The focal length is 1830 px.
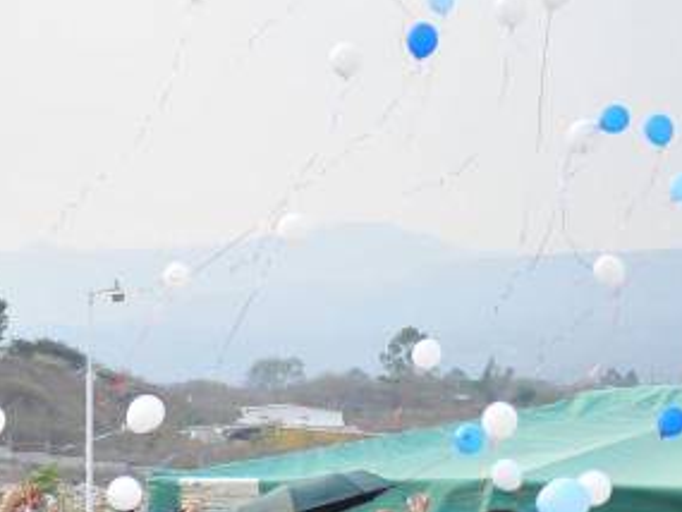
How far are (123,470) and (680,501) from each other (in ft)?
194

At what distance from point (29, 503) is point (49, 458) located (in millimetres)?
62308

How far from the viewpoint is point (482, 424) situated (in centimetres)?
1256

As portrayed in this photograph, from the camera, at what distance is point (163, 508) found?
16.6m

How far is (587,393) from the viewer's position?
601 inches

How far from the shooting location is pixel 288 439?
4053 cm

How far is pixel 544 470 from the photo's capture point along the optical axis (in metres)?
12.3

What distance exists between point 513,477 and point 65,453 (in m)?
60.9

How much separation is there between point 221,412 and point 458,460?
183 feet

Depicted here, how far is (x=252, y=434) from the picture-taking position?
5331 centimetres

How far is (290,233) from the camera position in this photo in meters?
12.4

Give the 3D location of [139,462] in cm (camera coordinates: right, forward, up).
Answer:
(-799, 7221, -823)

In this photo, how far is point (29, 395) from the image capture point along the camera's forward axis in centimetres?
7894

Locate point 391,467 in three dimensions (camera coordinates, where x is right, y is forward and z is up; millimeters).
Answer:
(375, 13623, -1579)

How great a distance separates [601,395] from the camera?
49.7 feet

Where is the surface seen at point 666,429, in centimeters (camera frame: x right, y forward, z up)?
(227, 1286, -121)
